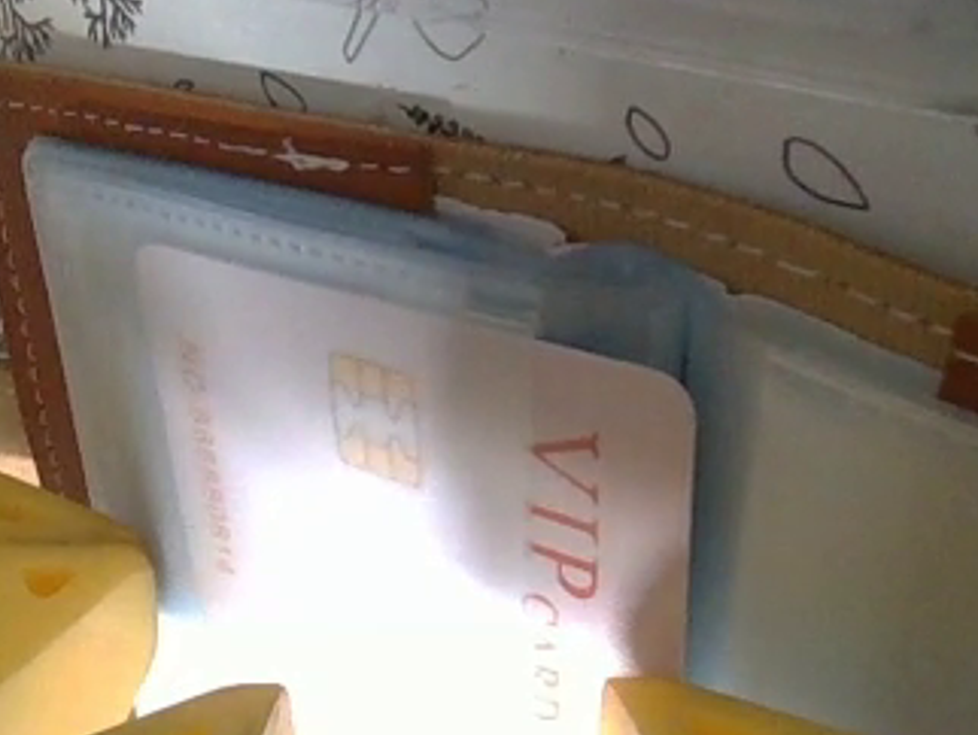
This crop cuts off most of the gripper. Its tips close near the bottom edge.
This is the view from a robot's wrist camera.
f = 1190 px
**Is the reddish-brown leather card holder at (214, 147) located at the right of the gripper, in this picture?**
No

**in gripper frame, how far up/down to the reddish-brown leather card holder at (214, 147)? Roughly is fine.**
The gripper should go 4 centimetres up.

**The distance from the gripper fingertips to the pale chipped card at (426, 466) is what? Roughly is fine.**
I'd put it at 2 centimetres.

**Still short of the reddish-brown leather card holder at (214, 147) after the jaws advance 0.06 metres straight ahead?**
No

